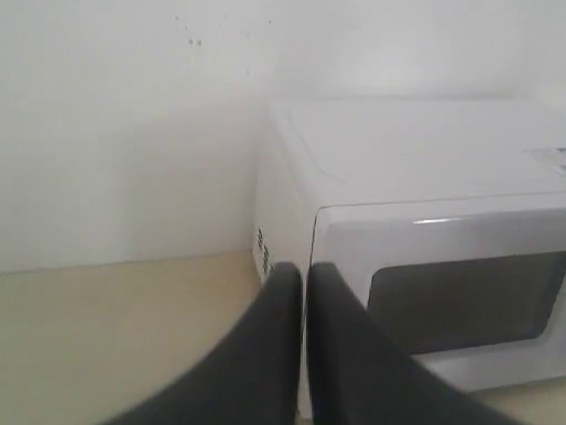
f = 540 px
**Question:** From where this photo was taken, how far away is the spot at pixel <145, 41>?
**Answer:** That's 63.6 cm.

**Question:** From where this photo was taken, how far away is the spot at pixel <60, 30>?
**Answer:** That's 61.4 cm.

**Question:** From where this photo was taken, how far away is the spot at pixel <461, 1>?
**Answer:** That's 68.9 cm.

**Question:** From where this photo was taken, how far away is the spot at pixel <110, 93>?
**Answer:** That's 65.6 cm.

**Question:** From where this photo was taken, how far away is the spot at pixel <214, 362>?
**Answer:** That's 7.8 cm.

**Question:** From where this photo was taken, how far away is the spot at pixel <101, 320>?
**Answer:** That's 68.2 cm.

